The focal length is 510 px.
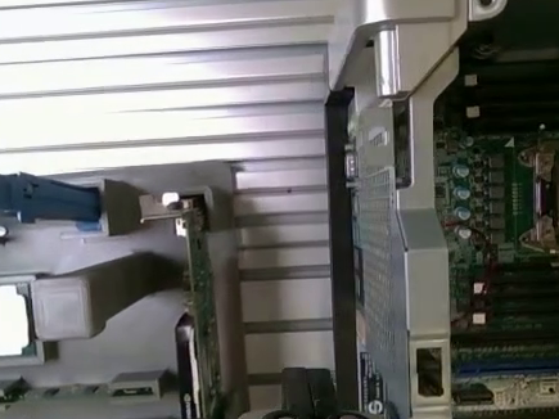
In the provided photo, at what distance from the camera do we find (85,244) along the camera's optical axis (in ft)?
1.198

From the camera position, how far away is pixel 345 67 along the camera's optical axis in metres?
0.268

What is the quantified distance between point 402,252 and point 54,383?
0.292m

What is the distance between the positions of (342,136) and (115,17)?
0.187m

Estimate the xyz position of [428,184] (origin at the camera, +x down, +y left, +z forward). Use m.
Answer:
(-0.010, -0.062, 0.214)

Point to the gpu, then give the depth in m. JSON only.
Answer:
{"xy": [199, 303], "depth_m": 0.296}

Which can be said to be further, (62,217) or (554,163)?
(554,163)

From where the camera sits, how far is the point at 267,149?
0.371m

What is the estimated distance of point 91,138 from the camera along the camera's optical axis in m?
0.372

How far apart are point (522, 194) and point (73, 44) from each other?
13.20 inches

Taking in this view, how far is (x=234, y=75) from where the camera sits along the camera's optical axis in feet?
1.218

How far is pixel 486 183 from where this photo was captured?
1.141 ft

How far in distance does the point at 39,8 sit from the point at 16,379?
27.3cm

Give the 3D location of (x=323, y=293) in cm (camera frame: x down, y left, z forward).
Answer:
(6.2, -3.2, 36.9)

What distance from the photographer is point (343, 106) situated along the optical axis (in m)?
0.351

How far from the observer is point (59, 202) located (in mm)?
272

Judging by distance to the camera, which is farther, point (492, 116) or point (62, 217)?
point (492, 116)

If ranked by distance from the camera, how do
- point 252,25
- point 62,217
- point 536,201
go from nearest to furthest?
point 62,217 < point 536,201 < point 252,25
